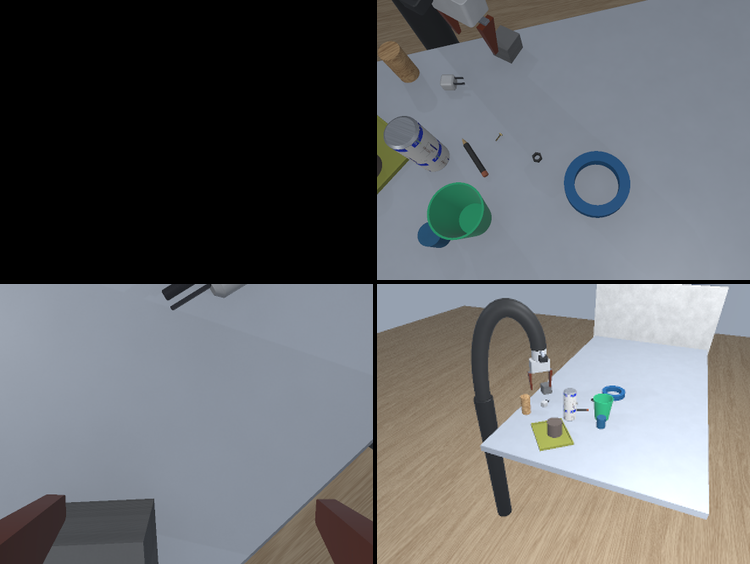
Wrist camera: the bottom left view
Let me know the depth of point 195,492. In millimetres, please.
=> 212
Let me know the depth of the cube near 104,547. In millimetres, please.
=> 170
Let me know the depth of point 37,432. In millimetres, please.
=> 209
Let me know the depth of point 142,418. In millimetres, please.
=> 206
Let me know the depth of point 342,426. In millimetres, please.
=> 205
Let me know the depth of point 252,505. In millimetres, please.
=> 213
